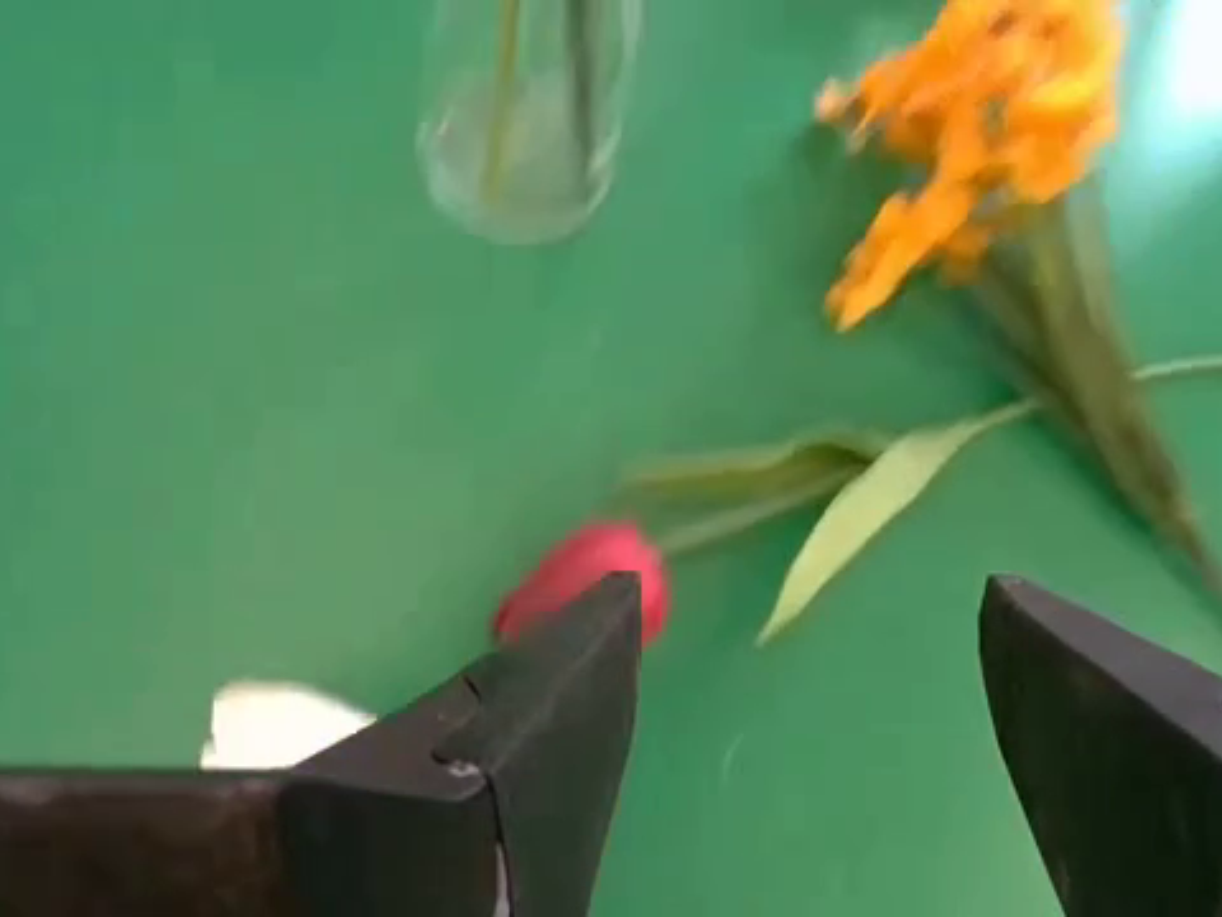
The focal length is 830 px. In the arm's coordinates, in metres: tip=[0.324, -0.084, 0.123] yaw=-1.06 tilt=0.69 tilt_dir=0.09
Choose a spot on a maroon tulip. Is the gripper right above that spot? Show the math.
Maroon tulip: at (604, 548)
Spot straight below the gripper: (595, 660)
Offset right in the picture ≈ -0.004 m
Offset up in the picture ≈ 0.028 m
Picture right, in the arm's axes = (cos(yaw), sin(yaw)) = (cos(-1.06), sin(-1.06)) = (0.489, -0.872)
Picture up, in the arm's axes = (-sin(yaw), cos(yaw)) = (0.872, 0.489)
Move = offset right × picture right + offset up × picture up = -0.004 × (0.489, -0.872) + 0.028 × (0.872, 0.489) = (0.022, 0.017) m
Target = tip + move = (0.324, -0.084) + (0.022, 0.017) = (0.346, -0.067) m
Distance to move = √(0.022² + 0.017²) = 0.028 m
Lined up (within 0.02 m)? 0.028 ≥ 0.02, so no
